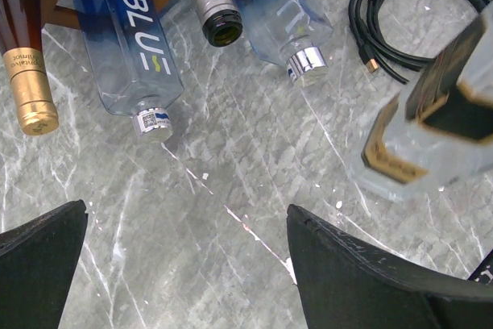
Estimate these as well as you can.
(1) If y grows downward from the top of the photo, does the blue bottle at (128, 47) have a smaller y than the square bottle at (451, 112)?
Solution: yes
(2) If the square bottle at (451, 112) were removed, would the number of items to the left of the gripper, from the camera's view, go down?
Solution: no
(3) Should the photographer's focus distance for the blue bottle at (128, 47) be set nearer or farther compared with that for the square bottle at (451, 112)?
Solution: farther
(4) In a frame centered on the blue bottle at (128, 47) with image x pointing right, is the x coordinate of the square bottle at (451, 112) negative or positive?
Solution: positive
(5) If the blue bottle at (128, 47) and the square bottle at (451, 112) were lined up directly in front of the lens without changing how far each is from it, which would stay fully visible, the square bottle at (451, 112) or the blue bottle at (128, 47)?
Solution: the square bottle
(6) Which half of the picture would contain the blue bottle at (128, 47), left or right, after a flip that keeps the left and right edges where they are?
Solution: left
